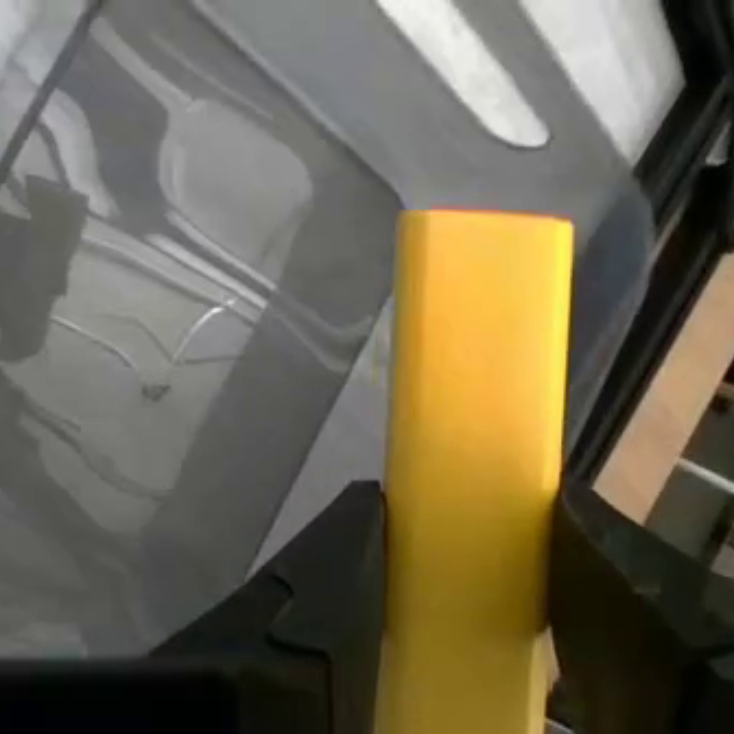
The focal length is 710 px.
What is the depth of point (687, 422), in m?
0.420
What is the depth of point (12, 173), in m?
0.162
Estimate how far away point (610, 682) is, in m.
0.080
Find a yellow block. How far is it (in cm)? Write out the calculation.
Position in the image: (486, 261)
Edge pixels: (388, 479), (556, 489)
Size in pixels = √((556 - 388)² + (489 - 479)²) = 168 px
Real size ≈ 2.2 cm
Distance = focal length · real size / size in pixels = 710 · 2.2 / 168 = 9.3 cm
